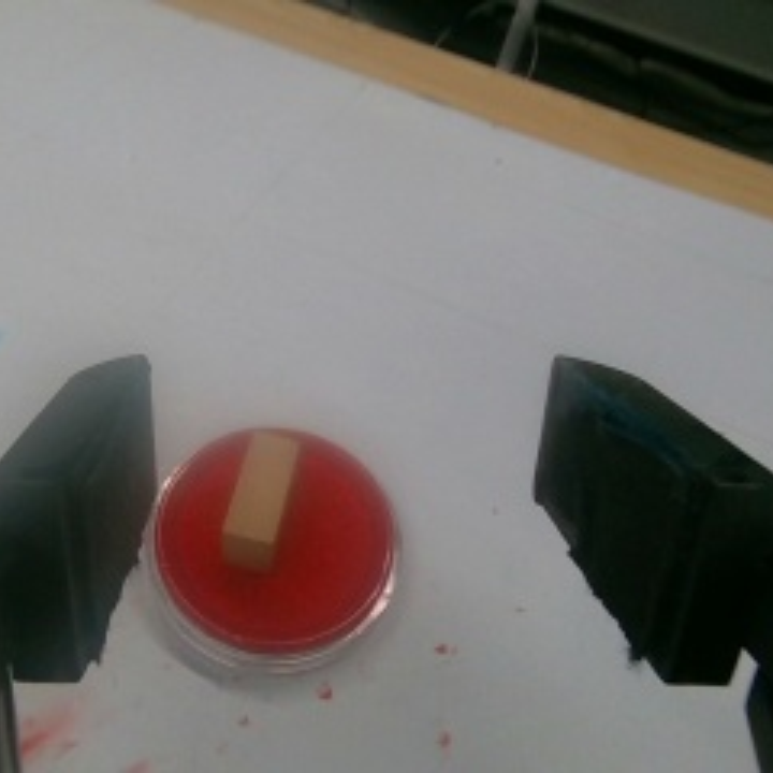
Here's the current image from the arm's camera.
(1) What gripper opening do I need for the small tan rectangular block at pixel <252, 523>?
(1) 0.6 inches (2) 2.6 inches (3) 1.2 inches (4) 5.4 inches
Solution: 1
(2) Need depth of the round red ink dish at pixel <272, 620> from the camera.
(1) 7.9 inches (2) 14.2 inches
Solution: 1
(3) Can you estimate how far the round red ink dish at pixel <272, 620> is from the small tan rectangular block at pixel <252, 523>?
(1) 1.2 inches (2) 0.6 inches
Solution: 1
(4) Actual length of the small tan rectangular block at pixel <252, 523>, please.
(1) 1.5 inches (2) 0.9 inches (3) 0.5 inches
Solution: 1
